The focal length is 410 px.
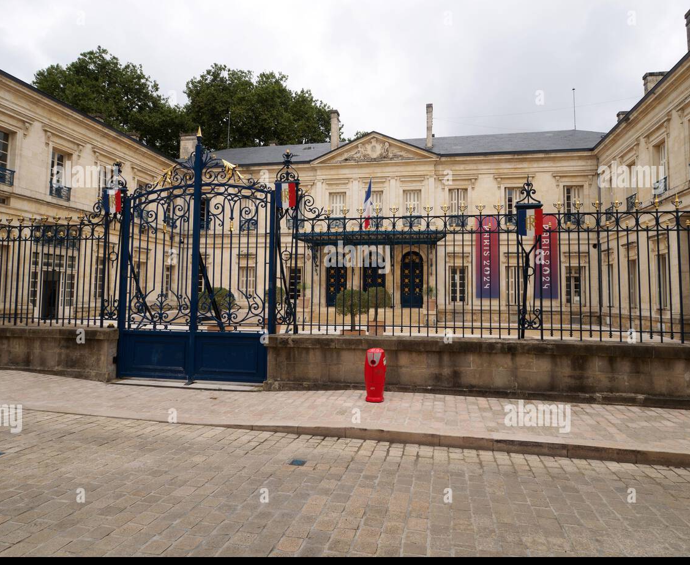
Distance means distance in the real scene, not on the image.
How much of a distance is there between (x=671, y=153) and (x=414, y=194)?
43.9ft

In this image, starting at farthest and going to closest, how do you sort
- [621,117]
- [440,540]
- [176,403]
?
[621,117], [176,403], [440,540]

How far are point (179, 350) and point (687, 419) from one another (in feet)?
26.4

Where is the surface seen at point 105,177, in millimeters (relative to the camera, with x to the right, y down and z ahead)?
(-12833, -5655, 22621)

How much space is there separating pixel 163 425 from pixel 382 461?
2920 mm

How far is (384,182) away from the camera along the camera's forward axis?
2654 cm

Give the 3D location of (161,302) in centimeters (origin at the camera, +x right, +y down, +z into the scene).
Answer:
(-338, 37, 771)

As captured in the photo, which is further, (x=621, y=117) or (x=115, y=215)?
(x=621, y=117)

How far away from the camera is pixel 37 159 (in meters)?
18.8

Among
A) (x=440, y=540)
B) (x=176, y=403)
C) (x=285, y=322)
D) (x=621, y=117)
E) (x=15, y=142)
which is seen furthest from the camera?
(x=621, y=117)

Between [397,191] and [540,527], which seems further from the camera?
[397,191]

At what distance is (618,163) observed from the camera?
20.7m

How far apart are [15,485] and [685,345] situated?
8371mm

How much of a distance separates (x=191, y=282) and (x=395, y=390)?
4.10 metres

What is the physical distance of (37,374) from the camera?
813cm

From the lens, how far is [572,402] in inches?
249

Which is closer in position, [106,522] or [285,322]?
[106,522]

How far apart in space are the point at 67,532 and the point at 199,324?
532cm

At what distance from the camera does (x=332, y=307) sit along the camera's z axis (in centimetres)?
2260

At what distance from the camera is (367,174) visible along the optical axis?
26814 millimetres

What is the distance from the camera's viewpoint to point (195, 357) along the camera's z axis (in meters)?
7.53

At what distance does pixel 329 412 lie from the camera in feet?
18.8

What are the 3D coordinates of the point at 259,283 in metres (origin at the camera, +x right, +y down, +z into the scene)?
(-4.72, 0.04, 23.20)
